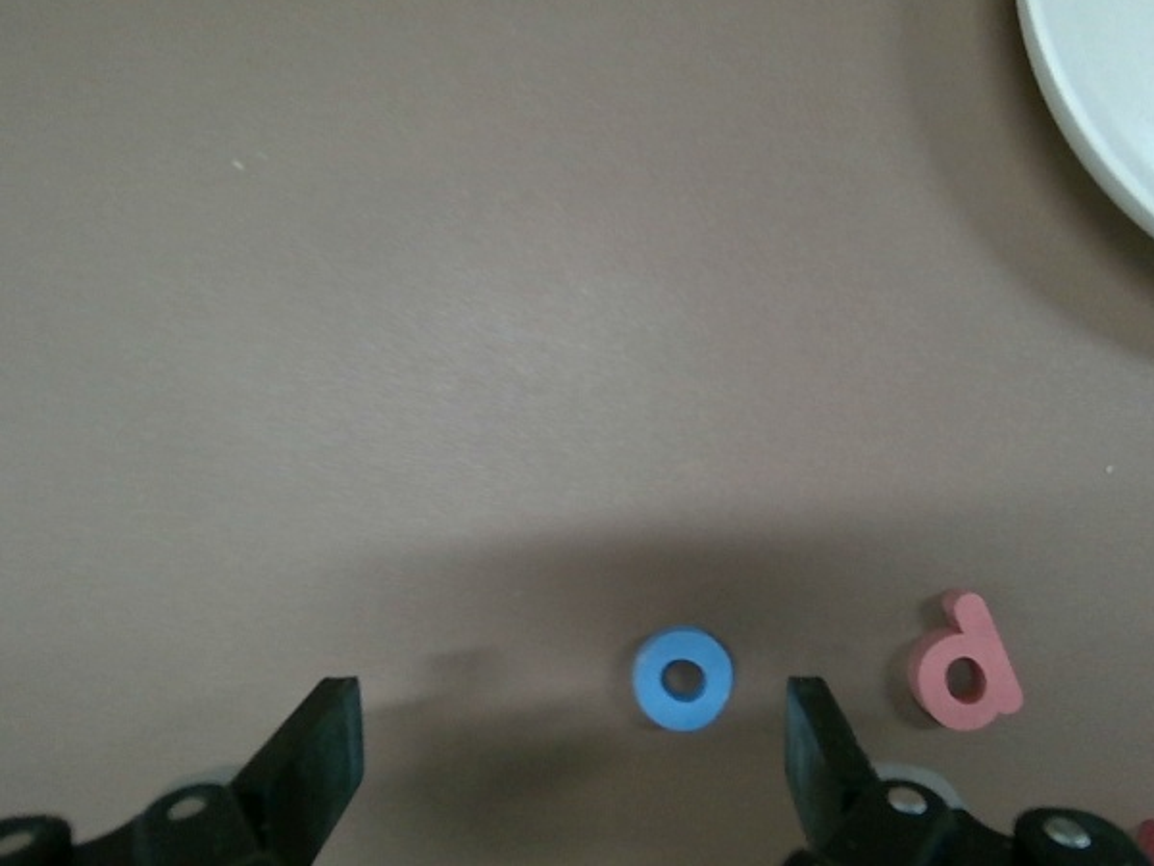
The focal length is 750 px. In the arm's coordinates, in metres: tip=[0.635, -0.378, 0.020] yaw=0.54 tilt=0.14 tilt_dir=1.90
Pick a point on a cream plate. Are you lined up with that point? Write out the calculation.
Cream plate: at (1153, 76)
Where the gripper would land: (579, 656)
Offset right in the image ≈ 0.162 m
Offset up in the image ≈ 0.156 m
Image right, in the arm's axes = (cos(yaw), sin(yaw)) = (cos(0.54), sin(0.54)) = (0.858, 0.514)
Image up, in the arm's axes = (-sin(yaw), cos(yaw)) = (-0.514, 0.858)
Move = offset right · image right + offset up · image up = 0.162 · (0.858, 0.514) + 0.156 · (-0.514, 0.858) = (0.059, 0.217) m
Target = tip + move = (0.635, -0.378) + (0.059, 0.217) = (0.694, -0.161) m
Distance to move = √(0.059² + 0.217²) = 0.225 m
Lined up (within 0.02 m)? 0.225 ≥ 0.02, so no
